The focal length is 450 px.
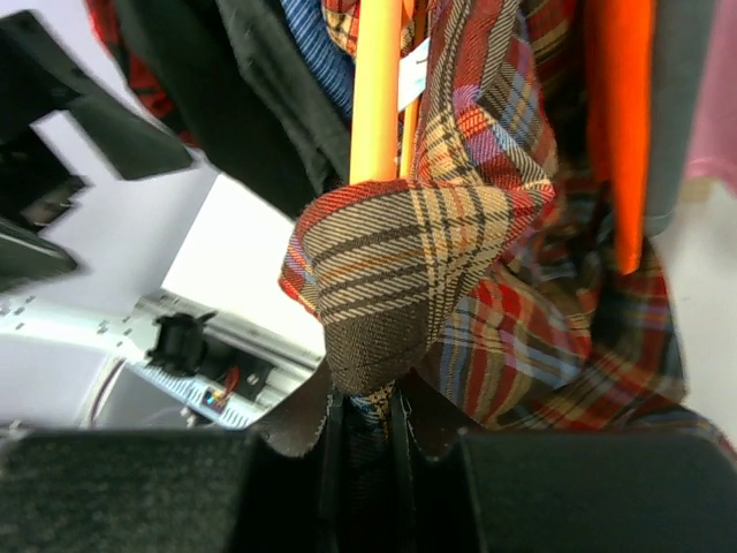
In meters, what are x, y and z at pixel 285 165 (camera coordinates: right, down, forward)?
(-0.097, -0.128, 0.498)

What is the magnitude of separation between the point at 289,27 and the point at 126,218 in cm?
67.6

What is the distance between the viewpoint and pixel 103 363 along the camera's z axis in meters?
0.89

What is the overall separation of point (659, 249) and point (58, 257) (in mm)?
558

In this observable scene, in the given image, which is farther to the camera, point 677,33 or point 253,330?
point 253,330

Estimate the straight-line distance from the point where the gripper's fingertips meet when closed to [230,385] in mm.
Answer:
630

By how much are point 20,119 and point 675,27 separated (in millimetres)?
348

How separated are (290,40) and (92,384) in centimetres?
82.0

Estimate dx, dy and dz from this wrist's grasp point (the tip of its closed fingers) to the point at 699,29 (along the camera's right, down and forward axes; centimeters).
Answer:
(16.4, -14.4, 7.3)

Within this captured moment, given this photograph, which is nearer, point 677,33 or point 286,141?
point 677,33

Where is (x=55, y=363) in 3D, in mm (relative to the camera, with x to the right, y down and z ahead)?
(-582, 151, 818)

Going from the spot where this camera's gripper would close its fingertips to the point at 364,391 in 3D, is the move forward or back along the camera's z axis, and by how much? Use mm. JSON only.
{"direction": "back", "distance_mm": 55}

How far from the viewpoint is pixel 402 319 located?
0.09 meters

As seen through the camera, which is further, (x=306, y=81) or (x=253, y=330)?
(x=253, y=330)

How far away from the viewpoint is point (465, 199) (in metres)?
0.10

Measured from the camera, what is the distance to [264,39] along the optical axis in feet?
1.12

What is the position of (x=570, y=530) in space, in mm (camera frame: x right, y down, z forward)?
(15, 19, 33)

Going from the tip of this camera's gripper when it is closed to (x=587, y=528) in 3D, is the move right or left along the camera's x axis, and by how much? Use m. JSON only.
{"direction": "right", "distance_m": 0.018}

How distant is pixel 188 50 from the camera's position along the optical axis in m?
0.40

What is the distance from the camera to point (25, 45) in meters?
0.24

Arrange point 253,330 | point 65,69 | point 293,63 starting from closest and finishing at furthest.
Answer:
point 65,69
point 293,63
point 253,330

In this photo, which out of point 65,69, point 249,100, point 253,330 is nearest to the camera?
point 65,69

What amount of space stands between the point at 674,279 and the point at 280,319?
0.54 meters

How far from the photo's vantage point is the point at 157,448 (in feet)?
0.13

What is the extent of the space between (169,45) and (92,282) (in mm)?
614

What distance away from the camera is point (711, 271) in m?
0.48

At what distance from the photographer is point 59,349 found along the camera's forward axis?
81.7 cm
